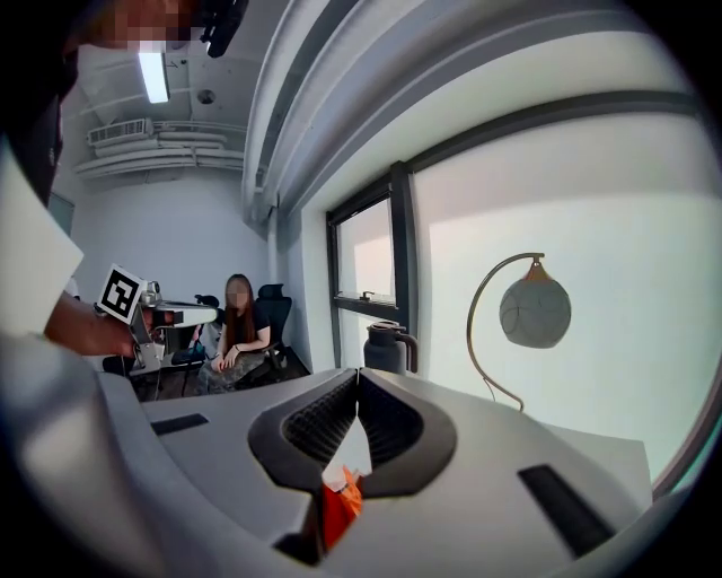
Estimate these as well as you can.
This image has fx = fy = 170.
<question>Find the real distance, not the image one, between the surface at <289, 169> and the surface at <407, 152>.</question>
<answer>That's roughly 106.2 cm.</answer>
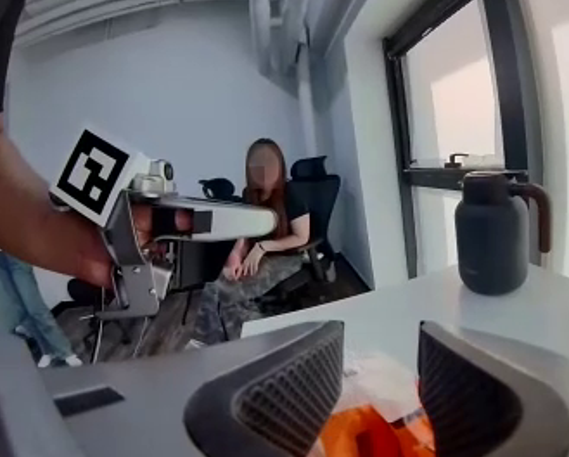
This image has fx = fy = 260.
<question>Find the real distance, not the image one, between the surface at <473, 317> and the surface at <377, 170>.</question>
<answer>That's roughly 131.2 cm.</answer>
